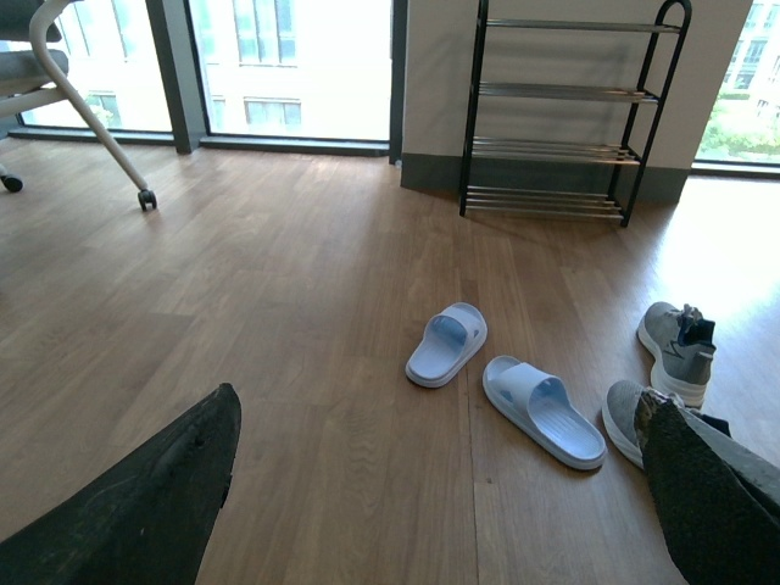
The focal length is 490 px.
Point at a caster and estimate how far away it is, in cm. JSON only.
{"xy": [148, 199], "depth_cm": 149.6}
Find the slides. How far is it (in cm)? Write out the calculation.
Location: (446, 344)
Endpoints: (425, 327), (464, 364)
Size in the image = √((464 - 425)² + (364 - 327)²) = 54 px
Physical size ≈ 9.9 cm
Distance = focal length · physical size / size in the image = 490 · 9.9 / 54 = 89.8 cm
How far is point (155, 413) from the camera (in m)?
0.751
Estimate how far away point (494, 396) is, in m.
0.756
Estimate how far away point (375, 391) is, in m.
0.793
